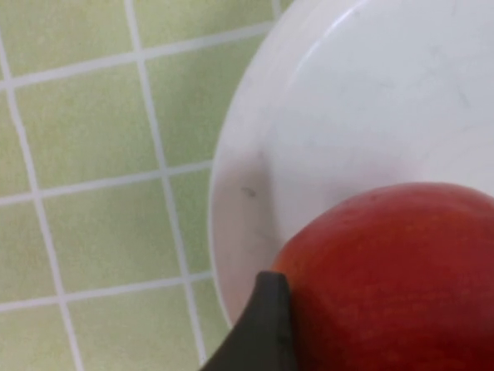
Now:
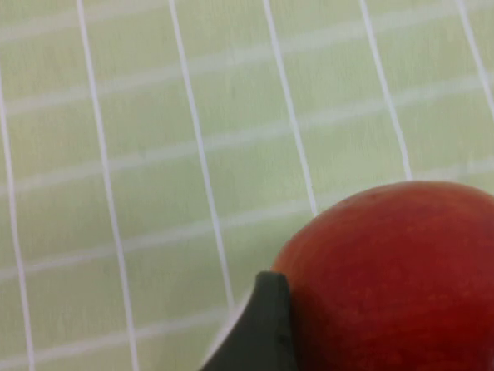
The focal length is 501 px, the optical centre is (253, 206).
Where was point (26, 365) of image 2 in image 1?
[5, 106]
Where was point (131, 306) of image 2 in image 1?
[136, 29]
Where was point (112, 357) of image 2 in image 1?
[116, 97]
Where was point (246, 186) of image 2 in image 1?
out of view
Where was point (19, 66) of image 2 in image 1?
out of view
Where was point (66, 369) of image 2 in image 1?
[59, 112]
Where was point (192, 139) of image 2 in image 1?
out of view
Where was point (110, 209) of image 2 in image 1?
out of view
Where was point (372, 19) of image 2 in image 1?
out of view
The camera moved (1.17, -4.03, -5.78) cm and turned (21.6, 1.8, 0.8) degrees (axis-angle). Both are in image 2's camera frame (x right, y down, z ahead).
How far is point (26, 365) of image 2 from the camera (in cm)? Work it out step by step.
In image 1: (5, 106)
Lens distortion: small
Corrected for the turn = (5, 106) rotated by (-21.6, -1.8, -0.8) degrees = (-15, 301)
Parallax in y = 301 - 365 = -64 px
Pixels from centre = 301 - 206 = 95 px
Depth = (focal length * move down - pixels from centre * move ahead) / parallax = (501 * (-4.03) - 95 * (-5.78)) / (-64) = (-2019.03 - (-549.1)) / (-64) = -1469.93 / (-64) = 23.0 cm
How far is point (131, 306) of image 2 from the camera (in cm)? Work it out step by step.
In image 1: (136, 29)
Lens distortion: small
Corrected for the turn = (136, 29) rotated by (-21.6, -1.8, -0.8) degrees = (125, 226)
Parallax in y = 226 - 306 = -80 px
Pixels from centre = 226 - 206 = 20 px
Depth = (focal length * move down - pixels from centre * move ahead) / parallax = (501 * (-4.03) - 20 * (-5.78)) / (-80) = (-2019.03 - (-115.6)) / (-80) = -1903.43 / (-80) = 23.8 cm
